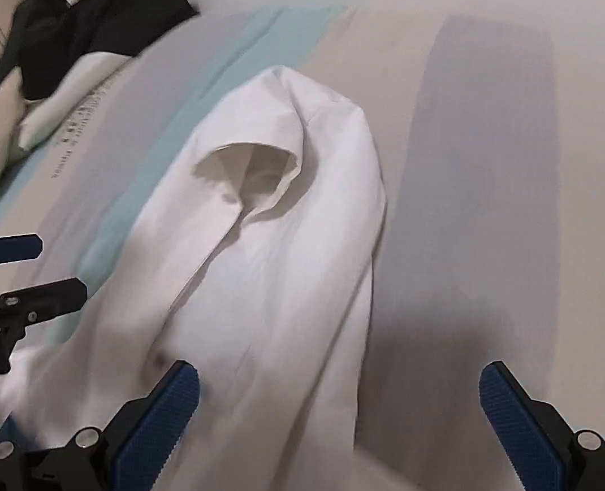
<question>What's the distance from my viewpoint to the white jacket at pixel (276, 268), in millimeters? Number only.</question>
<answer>219</answer>
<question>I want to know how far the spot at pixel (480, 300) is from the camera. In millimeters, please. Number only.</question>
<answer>208</answer>
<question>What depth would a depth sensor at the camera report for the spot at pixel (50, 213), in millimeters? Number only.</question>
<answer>366</answer>
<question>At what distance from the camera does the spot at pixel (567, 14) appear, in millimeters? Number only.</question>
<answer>313</answer>
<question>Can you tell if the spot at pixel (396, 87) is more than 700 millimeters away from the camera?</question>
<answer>no</answer>
